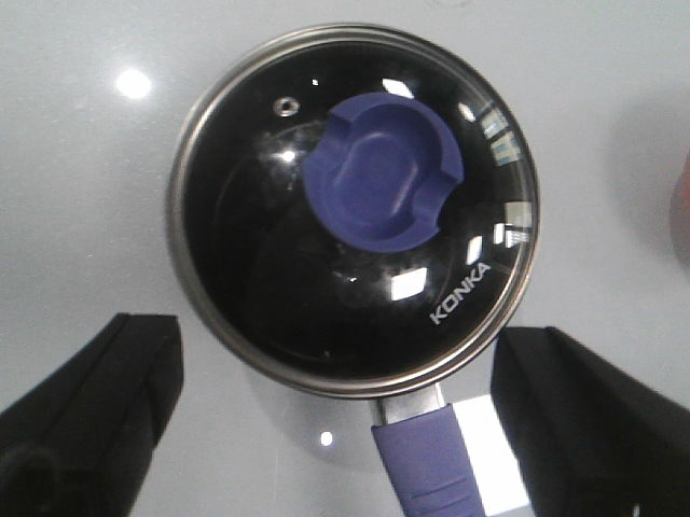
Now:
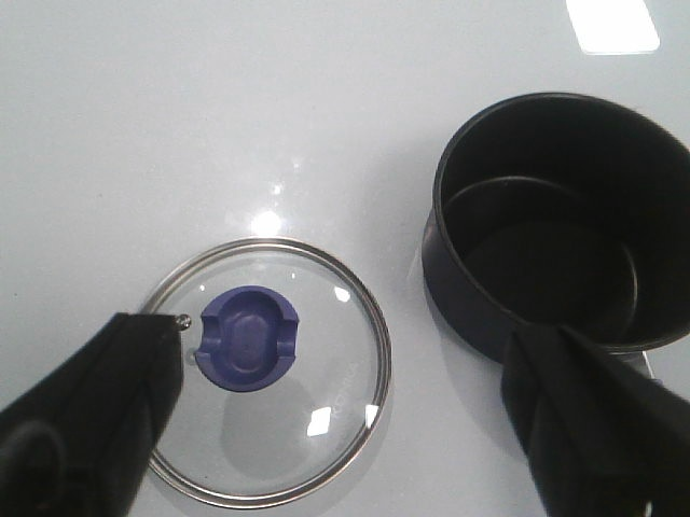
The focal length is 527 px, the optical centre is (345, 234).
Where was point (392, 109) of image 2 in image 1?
[148, 22]
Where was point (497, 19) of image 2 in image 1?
out of view
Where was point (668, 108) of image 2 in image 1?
out of view
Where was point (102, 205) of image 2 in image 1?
out of view
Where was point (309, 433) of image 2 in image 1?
hidden
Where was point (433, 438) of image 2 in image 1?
[235, 455]
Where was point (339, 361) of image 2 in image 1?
hidden
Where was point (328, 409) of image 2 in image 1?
hidden
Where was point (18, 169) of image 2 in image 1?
out of view
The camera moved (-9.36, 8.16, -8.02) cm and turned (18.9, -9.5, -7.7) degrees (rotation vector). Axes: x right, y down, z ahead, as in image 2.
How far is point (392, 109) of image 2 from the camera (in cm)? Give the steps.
In image 1: (148, 22)
Lens distortion: small
Corrected for the turn = (148, 22) rotated by (-18.9, 9.5, 7.7) degrees = (269, 195)
Parallax in x = 269 - 392 = -123 px
Pixels from centre = 269 - 345 = -76 px
Depth = (focal length × move right - pixels from centre × move ahead) / parallax = (527 × (-9.36) - (-76) × (-8.02)) / (-123) = (-4932.72 - 609.52) / (-123) = -5542.24 / (-123) = 45.1 cm
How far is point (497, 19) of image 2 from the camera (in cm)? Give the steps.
In image 1: out of view, so can't triangulate
Depth ≈ 50.5 cm
